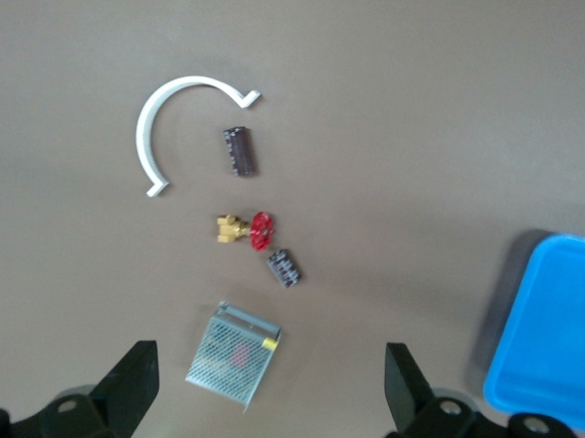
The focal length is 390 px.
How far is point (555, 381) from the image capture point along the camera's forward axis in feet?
1.815

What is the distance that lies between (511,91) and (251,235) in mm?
380

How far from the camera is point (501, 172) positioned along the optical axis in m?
0.504

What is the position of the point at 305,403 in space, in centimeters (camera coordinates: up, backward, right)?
(-28.5, -59.1, 2.1)

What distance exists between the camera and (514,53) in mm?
475

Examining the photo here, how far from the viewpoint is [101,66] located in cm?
51.3

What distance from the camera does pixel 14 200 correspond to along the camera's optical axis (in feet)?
1.832

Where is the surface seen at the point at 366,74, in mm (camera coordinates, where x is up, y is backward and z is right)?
(185, -492, 95)

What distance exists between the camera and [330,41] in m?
0.487

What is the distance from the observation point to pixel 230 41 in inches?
19.52

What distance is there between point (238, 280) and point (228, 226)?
88mm

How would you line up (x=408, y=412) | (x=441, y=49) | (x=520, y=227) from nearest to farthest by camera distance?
(x=408, y=412), (x=441, y=49), (x=520, y=227)

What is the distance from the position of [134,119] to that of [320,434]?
1.787 ft

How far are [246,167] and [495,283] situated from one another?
14.96 inches

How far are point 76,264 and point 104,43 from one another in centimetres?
31.6

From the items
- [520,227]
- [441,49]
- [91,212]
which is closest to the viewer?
[441,49]

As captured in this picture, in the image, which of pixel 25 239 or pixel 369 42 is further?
pixel 25 239

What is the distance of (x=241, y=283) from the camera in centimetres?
56.0

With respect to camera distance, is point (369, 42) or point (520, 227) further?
point (520, 227)

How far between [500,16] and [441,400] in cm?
51.6

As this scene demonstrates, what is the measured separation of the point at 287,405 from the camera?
1.948 ft

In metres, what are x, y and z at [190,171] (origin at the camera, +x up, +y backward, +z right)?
(0.066, -0.533, -0.141)

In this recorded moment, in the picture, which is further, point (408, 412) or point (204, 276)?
point (204, 276)
